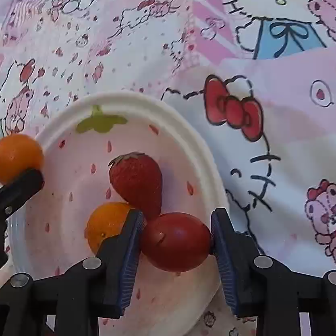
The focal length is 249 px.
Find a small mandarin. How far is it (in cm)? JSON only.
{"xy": [106, 225], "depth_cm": 14.4}
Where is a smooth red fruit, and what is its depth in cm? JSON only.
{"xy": [177, 241], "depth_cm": 9.8}
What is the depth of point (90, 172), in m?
0.201
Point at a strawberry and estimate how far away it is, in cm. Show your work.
Pixel: (136, 181)
Opposite edges: (115, 159), (162, 200)
Size in the image = √((162 - 115)² + (200 - 159)²) = 62 px
Physical size ≈ 4.1 cm
Depth = focal length × physical size / size in the image = 249 × 4.1 / 62 = 16.5 cm
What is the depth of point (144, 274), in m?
0.160
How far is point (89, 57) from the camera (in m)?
0.223
